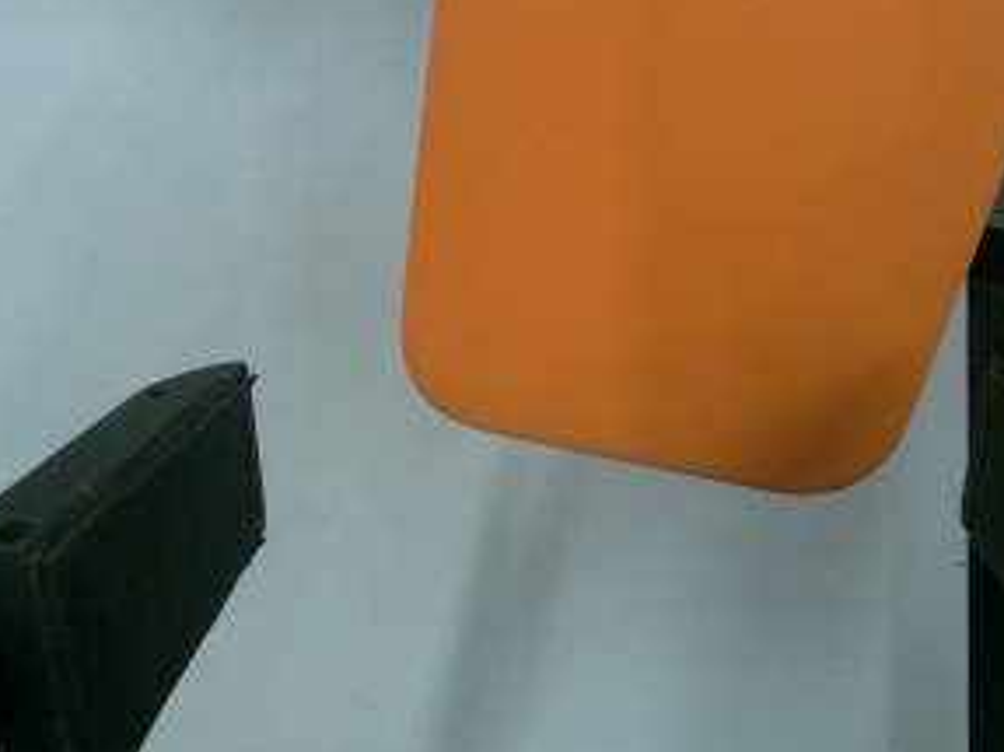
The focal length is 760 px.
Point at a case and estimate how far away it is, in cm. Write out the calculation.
Pixel: (718, 190)
Edges: (422, 152), (988, 215)
Span in the image = sqrt((988 - 422)^2 + (215 - 152)^2) = 569 px
Actual span ≈ 6.7 cm
Distance from the camera = focal length * actual span / span in the image = 760 * 6.7 / 569 = 8.9 cm
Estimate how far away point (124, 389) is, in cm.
20.1
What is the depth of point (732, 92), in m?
0.086
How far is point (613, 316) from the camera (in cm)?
9.7
